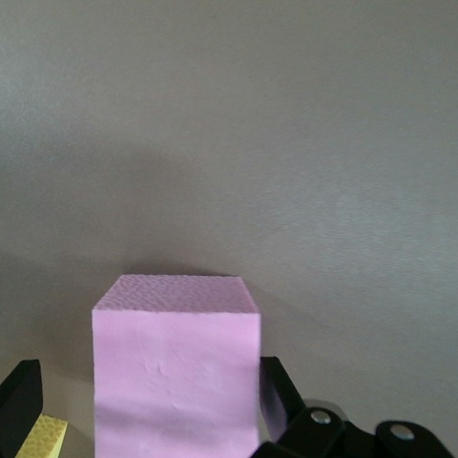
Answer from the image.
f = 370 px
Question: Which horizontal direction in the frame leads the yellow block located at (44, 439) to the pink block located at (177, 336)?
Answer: Right

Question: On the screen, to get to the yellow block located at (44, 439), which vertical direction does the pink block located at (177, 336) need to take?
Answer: Down

